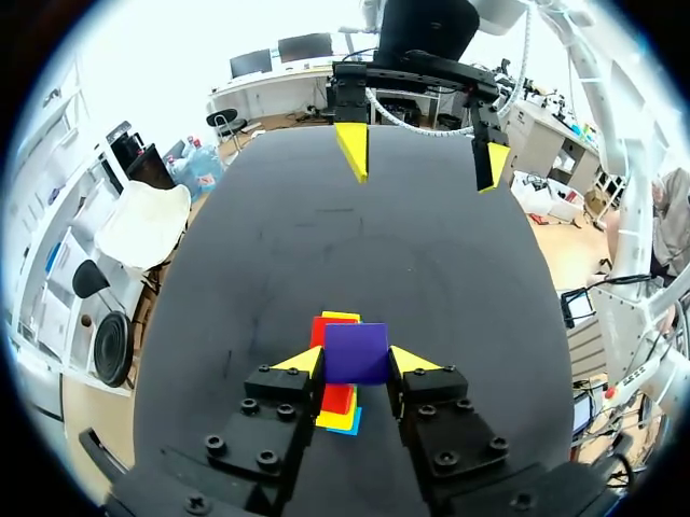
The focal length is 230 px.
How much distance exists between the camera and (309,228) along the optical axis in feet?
1.153

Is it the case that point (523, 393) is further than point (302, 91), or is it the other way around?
point (302, 91)

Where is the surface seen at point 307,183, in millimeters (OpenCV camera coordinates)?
(-93, -155, 417)

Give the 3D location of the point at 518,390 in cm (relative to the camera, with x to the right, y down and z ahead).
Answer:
(21.0, 16.5, 20.3)

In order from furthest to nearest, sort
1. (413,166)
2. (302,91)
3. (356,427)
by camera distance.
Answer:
(302,91) > (413,166) > (356,427)

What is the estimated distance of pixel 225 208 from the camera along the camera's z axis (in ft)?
1.275

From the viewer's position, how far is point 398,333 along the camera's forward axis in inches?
10.22

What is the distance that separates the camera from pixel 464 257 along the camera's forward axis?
0.317 meters

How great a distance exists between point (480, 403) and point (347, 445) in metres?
0.161

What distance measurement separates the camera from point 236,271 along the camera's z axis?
309 mm

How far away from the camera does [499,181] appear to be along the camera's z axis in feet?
1.413

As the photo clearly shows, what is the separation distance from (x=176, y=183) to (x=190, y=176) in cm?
15.2

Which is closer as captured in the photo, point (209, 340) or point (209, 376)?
point (209, 376)

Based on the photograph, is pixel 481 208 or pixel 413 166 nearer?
pixel 481 208

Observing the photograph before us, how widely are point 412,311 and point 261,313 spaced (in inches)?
7.64

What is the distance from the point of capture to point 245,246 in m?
0.336

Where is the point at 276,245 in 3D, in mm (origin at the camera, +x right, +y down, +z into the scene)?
(-122, -28, 335)

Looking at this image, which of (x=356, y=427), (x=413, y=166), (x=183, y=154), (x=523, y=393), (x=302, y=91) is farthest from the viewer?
(x=302, y=91)

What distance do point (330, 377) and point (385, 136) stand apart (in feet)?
1.938

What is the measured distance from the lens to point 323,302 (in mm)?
284

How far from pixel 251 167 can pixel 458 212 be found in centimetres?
46.3

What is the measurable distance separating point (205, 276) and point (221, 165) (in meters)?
1.873

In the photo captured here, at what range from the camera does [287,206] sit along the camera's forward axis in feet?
1.256
